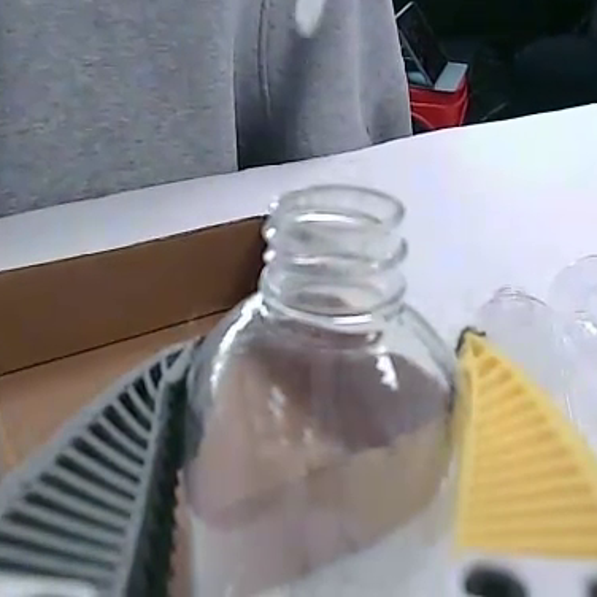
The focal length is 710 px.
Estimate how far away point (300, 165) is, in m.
0.548
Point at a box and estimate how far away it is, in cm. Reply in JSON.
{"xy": [51, 331], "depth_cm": 33.2}
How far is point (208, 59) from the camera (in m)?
0.498
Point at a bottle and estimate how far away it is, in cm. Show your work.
Position in the image: (323, 386)
Endpoints: (188, 391), (454, 391)
Span in the image = 454 - 188 = 266 px
True span ≈ 4.0 cm
Distance = focal length * true span / span in the image = 710 * 4.0 / 266 = 10.7 cm
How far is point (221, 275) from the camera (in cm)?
36.4
